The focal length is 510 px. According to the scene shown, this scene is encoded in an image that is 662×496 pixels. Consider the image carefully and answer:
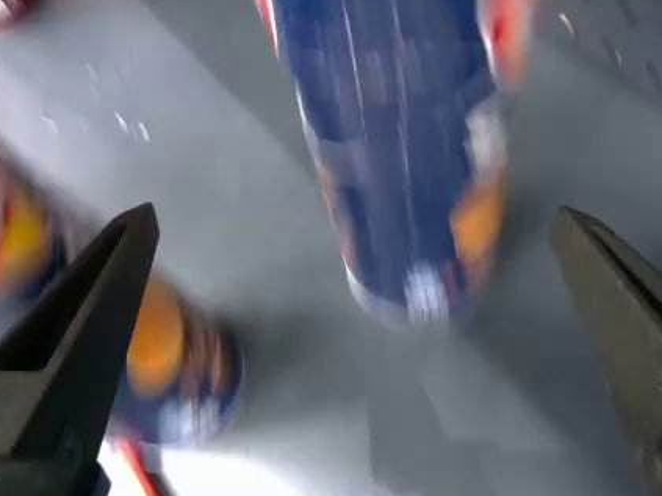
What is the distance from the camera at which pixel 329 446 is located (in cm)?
20.5

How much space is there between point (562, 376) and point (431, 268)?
0.081 meters

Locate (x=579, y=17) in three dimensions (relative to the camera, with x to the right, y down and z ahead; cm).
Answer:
(11.9, -11.1, 24.4)

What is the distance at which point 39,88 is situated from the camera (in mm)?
340

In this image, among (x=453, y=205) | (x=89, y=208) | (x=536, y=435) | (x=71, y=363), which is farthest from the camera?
(x=89, y=208)

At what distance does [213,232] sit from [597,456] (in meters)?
0.195

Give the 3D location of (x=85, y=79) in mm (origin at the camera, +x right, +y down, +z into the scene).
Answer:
(-167, -115, 334)

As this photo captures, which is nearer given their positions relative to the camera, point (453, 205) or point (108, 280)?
point (108, 280)

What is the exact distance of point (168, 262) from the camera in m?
0.262

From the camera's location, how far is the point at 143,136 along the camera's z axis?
30.1 centimetres

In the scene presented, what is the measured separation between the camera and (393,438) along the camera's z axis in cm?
20.2

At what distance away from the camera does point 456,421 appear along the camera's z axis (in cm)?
20.2

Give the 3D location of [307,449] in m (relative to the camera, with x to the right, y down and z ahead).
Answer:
(-0.010, 0.082, 0.207)

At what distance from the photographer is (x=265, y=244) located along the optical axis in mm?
254

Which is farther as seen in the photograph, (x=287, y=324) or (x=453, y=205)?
(x=287, y=324)

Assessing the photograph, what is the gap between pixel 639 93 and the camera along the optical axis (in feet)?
0.796

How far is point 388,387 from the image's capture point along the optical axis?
0.210 metres

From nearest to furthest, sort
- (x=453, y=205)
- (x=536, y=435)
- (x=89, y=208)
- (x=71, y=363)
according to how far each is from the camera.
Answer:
(x=71, y=363), (x=453, y=205), (x=536, y=435), (x=89, y=208)

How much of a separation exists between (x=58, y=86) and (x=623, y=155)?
34.3 centimetres

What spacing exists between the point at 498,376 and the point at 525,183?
0.091 m

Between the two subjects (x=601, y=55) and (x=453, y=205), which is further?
(x=601, y=55)

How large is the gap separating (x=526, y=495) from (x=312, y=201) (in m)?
0.157

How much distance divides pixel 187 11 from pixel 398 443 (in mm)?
303
